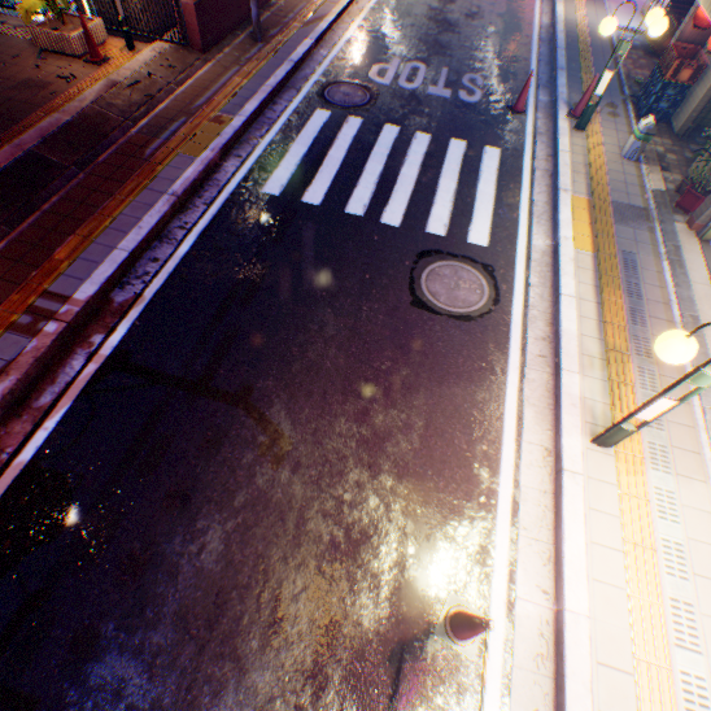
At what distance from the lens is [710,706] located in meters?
3.70

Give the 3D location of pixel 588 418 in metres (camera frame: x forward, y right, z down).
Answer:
(5.12, 2.83, 0.75)

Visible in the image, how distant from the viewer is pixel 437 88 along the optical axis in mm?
9994

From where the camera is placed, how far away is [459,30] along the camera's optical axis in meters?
12.2

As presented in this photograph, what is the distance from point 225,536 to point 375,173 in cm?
667

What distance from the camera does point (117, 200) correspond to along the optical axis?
6.52 meters

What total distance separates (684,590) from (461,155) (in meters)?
7.80

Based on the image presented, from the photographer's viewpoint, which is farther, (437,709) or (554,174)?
(554,174)

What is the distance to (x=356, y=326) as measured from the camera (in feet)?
19.2

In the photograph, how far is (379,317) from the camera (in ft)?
19.6

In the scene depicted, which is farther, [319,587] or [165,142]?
[165,142]

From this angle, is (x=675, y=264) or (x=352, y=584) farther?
(x=675, y=264)

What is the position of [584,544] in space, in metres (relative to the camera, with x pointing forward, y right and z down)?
(4.32, 2.33, 1.91)

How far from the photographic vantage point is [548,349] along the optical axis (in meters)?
5.88

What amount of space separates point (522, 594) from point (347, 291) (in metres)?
4.25

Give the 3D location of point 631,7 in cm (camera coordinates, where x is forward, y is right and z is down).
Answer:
(1400, 945, -1197)

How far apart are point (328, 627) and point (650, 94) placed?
12088mm

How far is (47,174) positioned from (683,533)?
9.94 m

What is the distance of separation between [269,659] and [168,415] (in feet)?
8.87

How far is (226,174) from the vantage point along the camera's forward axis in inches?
293

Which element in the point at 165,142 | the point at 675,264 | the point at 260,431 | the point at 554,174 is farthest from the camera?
the point at 554,174

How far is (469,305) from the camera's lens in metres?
6.23

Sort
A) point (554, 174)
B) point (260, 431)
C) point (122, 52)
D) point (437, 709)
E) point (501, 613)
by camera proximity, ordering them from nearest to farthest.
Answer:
point (437, 709)
point (501, 613)
point (260, 431)
point (554, 174)
point (122, 52)
